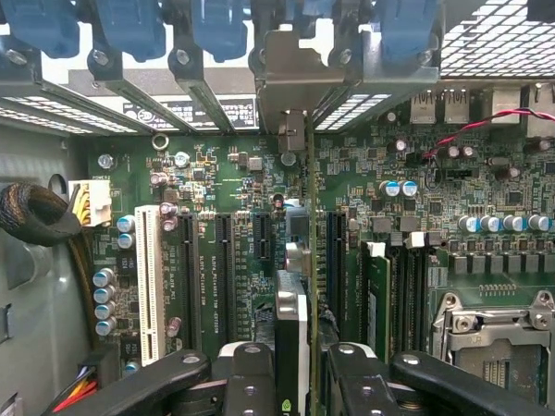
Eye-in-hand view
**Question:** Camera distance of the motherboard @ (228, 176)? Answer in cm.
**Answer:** 20.1

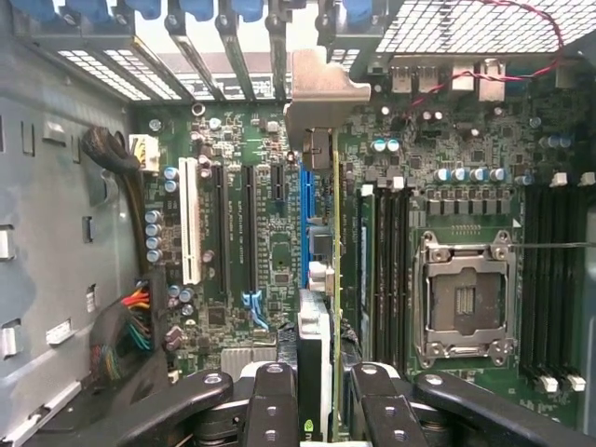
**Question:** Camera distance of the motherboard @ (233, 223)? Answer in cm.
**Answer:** 26.1

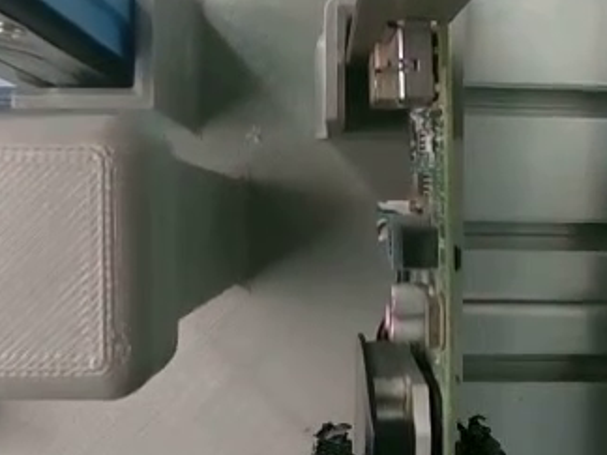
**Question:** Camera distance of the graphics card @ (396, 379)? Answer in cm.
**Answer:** 14.2

